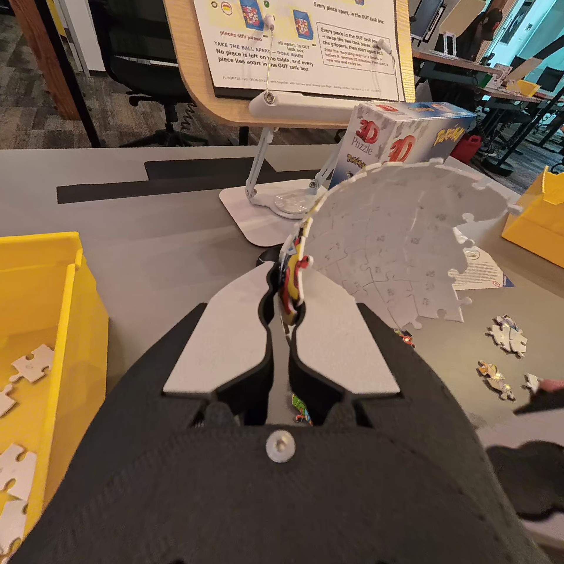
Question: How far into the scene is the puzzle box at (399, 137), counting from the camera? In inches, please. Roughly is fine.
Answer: 9 inches

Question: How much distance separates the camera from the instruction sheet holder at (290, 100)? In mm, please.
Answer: 251 millimeters

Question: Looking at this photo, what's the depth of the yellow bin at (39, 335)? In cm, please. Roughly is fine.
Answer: 23 centimeters

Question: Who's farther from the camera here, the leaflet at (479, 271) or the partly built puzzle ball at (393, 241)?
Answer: the leaflet

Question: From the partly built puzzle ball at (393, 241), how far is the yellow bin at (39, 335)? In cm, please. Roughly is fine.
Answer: 32 centimeters

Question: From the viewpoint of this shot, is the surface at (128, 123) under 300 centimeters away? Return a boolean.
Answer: true

